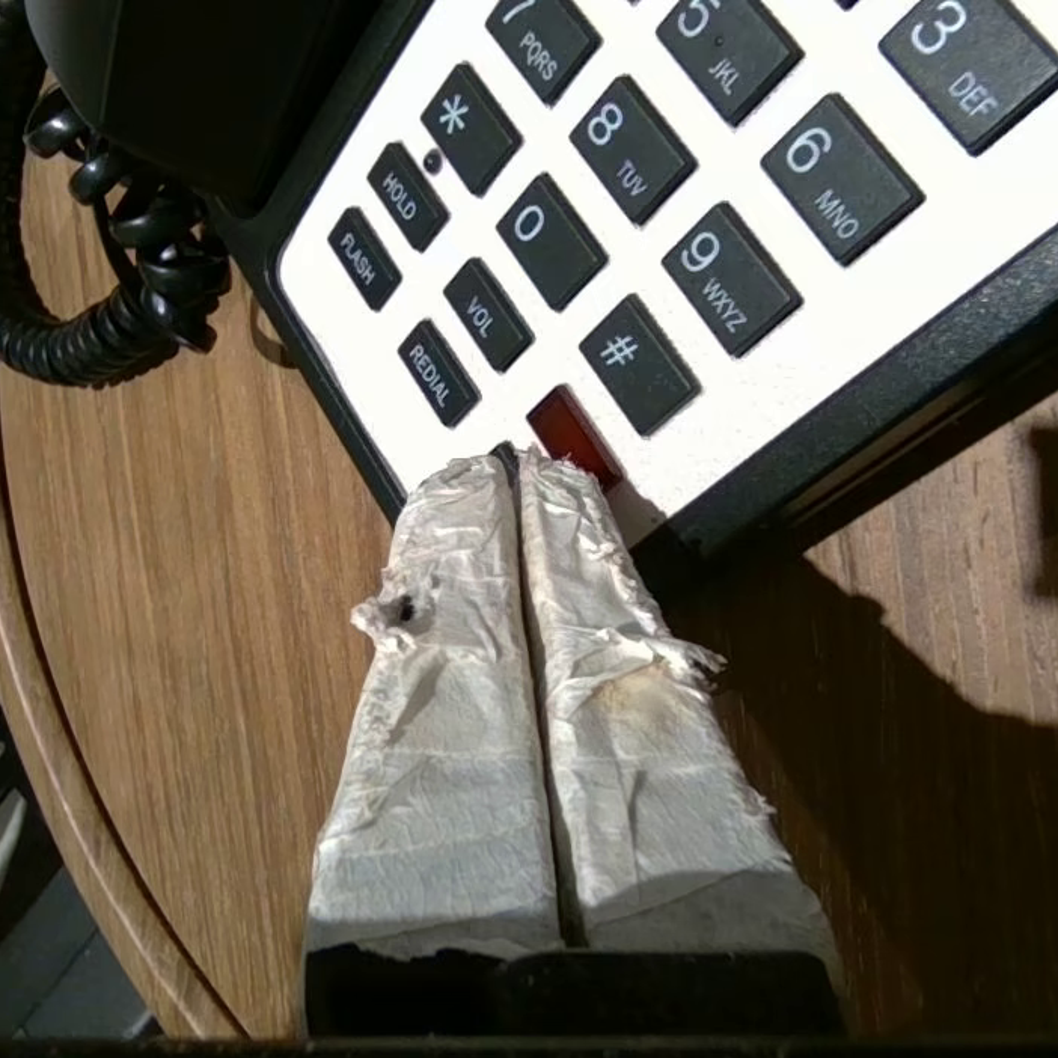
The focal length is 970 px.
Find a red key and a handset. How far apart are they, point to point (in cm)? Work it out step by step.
Red key: at (573, 431), depth ≈ 12.9 cm
Handset: at (181, 62), depth ≈ 13.7 cm
Gap in the image plane ≈ 7.7 cm
Depth gap = 13.7 - 12.9 = 0.8 cm
Straight-line distance = sqrt(gap in the image plane^2 + depth gap^2) = sqrt(7.7^2 + 0.8^2) = 7.7 cm
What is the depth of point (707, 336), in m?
0.115
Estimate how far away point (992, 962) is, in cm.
13.9
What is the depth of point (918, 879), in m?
0.144
